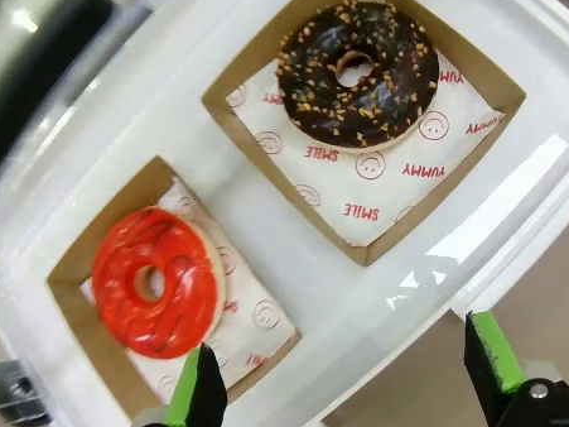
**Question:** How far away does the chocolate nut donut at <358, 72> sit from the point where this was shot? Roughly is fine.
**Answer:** 25 cm

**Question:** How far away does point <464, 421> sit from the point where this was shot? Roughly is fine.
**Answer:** 24 cm

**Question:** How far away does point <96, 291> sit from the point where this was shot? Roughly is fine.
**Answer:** 27 cm

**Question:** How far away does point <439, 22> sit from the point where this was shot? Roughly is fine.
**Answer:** 23 cm

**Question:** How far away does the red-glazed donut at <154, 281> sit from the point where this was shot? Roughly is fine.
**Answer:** 27 cm

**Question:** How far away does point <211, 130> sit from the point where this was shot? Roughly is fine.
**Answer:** 29 cm

